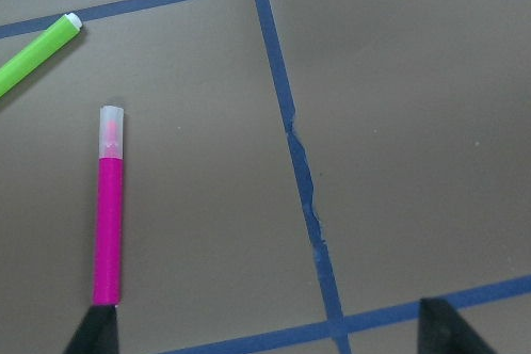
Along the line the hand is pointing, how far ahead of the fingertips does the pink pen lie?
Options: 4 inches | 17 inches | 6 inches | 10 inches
6 inches

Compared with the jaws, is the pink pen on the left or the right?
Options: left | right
left

